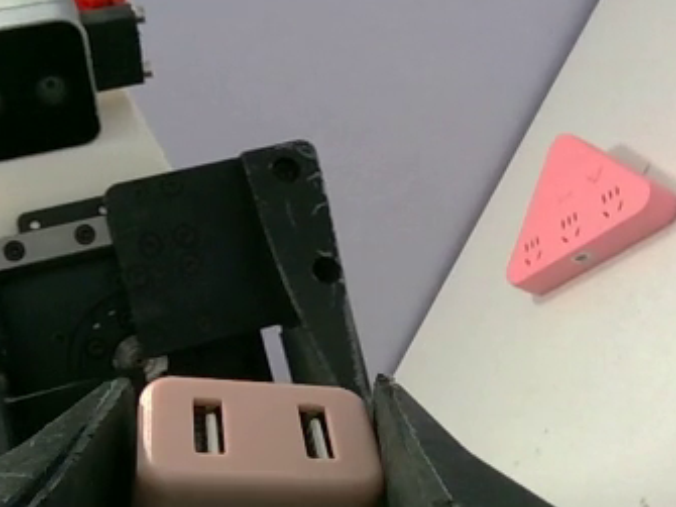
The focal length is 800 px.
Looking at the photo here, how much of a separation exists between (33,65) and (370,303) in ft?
2.17

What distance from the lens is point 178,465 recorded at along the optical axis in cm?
11.6

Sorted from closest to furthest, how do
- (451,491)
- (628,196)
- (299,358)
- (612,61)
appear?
1. (451,491)
2. (299,358)
3. (628,196)
4. (612,61)

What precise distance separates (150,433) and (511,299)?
0.64 metres

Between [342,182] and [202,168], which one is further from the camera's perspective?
[342,182]

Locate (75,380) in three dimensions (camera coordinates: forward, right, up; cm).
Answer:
(21.4, -7.3, -3.5)

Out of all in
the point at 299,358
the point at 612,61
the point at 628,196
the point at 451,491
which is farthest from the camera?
the point at 612,61

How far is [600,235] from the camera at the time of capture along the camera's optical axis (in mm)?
612

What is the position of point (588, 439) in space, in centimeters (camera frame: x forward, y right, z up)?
(56.0, 17.4, -13.0)

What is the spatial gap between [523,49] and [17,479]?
2.779ft

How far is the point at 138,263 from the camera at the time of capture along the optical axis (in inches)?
8.39

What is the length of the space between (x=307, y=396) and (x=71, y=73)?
0.13 m

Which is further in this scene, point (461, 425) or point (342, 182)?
point (342, 182)

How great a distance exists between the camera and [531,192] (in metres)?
0.80

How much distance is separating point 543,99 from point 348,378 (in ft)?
2.49

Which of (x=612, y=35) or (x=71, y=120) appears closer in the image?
(x=71, y=120)

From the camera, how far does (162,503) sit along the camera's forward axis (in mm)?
115

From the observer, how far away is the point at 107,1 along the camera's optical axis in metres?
0.22

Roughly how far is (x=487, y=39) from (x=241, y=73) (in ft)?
0.87

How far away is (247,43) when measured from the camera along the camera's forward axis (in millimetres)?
777

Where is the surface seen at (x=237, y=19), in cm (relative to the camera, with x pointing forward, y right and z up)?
(77.2, -9.8, 22.4)

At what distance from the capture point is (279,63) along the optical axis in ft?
2.59

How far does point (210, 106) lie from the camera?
773mm
